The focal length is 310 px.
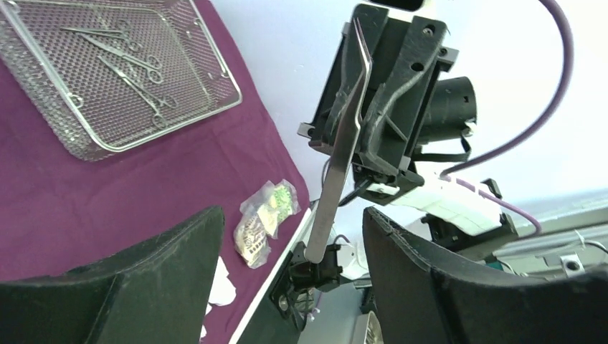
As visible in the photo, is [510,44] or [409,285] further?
[510,44]

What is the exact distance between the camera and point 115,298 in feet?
0.21

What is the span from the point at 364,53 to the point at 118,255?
157 mm

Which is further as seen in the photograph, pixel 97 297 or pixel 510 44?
pixel 510 44

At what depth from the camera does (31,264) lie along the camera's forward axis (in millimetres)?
323

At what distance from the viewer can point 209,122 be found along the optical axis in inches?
24.97

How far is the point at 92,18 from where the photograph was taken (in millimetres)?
476

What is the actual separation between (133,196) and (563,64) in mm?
852

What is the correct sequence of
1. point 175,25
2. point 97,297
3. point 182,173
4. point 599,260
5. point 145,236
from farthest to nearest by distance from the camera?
point 599,260
point 175,25
point 182,173
point 145,236
point 97,297

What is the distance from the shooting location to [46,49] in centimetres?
40.2

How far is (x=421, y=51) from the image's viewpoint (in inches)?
7.27

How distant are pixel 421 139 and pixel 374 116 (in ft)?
0.50

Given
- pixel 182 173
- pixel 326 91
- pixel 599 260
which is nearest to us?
pixel 326 91

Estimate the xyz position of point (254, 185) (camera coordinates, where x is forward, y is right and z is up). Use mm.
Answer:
(702, -107, -23)

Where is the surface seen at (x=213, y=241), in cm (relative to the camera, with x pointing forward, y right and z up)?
(12.9, -3.7, -2.8)

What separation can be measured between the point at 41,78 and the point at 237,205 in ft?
1.21

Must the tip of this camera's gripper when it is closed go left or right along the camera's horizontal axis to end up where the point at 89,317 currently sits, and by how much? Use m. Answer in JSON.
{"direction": "left", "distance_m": 0.034}

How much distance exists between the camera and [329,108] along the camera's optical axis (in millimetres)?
207

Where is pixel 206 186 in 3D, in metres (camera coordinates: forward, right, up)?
(0.571, -0.177, -0.020)

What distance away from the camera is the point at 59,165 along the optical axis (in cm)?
37.3

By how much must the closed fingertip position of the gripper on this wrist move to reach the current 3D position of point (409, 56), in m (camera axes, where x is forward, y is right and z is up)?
(0.033, 0.068, 0.087)

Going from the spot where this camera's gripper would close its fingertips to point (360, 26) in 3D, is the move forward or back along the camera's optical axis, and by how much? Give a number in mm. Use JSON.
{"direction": "forward", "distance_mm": 45}

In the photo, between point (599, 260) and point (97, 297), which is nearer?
point (97, 297)

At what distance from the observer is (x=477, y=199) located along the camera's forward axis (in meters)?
0.41

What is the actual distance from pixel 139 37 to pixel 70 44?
0.13m

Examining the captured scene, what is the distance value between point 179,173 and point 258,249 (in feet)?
0.69

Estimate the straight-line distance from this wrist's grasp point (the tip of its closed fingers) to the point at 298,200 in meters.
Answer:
0.70
